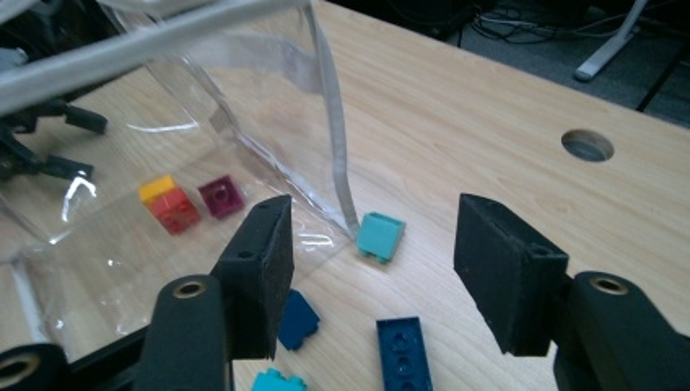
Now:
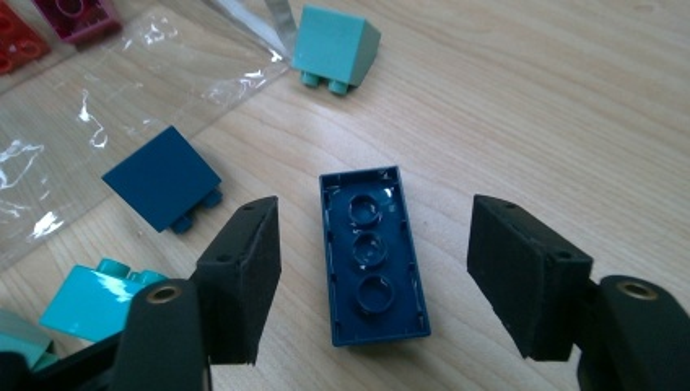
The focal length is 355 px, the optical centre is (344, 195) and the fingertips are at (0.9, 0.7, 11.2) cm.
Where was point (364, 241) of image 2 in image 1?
[401, 360]
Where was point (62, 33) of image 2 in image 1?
[213, 212]
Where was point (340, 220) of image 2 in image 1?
[387, 347]
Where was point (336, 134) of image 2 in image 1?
[381, 288]
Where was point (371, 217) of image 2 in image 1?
[404, 346]
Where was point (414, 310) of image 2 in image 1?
out of view
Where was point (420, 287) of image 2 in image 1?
[432, 389]
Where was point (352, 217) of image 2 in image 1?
[394, 345]
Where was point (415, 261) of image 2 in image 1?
[429, 374]
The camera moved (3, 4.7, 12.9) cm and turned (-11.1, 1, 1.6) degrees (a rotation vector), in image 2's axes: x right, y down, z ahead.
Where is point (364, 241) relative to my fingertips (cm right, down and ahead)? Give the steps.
Same point in image 1: (401, 360)
Lens distortion: small
Corrected for the turn = (401, 360) rotated by (11.1, -1, -1.6) degrees = (394, 281)
Disparity in y = 281 - 241 = 40 px
Pixels from centre = 281 - 195 = 86 px
Depth = (focal length * move down - pixels from centre * move ahead) / disparity = (355 * 4.7 - 86 * 12.9) / 40 = (1668.5 - 1109.4) / 40 = 559.1 / 40 = 14.0 cm
Right of the camera = (x - centre x) * depth / focal length = (364 - 344) * 14.0 / 355 = 0.8 cm
Down from the camera = (y - centre y) * depth / focal length = (241 - 195) * 14.0 / 355 = 1.8 cm
Offset = (right, down, depth) - fingertips = (0.8, 1.8, 14.0) - (0.9, 0.7, 11.2) = (-0.1, 1.1, 2.8) cm
Between the fingers? no
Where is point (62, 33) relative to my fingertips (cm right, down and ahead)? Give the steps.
Same point in image 1: (213, 212)
Lens distortion: small
Corrected for the turn = (213, 212) rotated by (11.1, -1, -1.6) degrees = (204, 147)
Disparity in x = 204 - 62 = 142 px
Pixels from centre = 204 - 344 = -140 px
Depth = (focal length * move right - pixels from centre * move ahead) / disparity = (355 * 3 - (-140) * 12.9) / 142 = (1065 - (-1806)) / 142 = 2871 / 142 = 20.2 cm
Right of the camera: about -16.2 cm
Down from the camera: about -9.3 cm
Offset = (right, down, depth) - fingertips = (-16.2, -9.3, 20.2) - (0.9, 0.7, 11.2) = (-17.1, -10.0, 9.0) cm
Between the fingers? no
